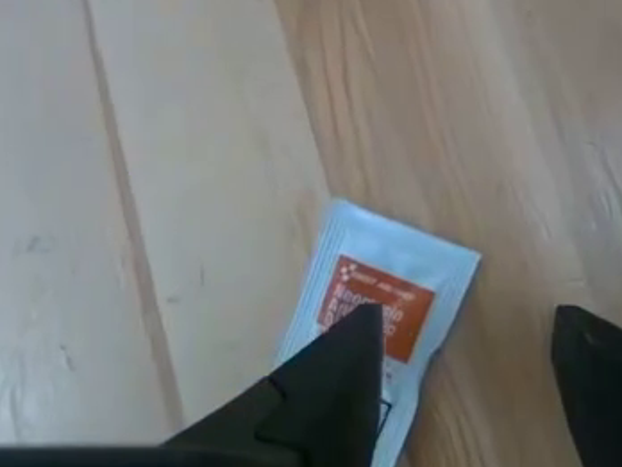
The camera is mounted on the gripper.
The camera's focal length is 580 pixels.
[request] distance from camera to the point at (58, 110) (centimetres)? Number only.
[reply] 14.4
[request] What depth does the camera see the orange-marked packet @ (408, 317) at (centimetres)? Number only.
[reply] 10.9
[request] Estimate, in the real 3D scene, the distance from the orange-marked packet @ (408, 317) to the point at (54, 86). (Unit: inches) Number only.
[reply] 3.9
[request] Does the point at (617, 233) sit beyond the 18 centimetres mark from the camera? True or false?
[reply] false
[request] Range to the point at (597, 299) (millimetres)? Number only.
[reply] 97
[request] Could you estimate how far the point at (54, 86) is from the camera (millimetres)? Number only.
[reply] 145
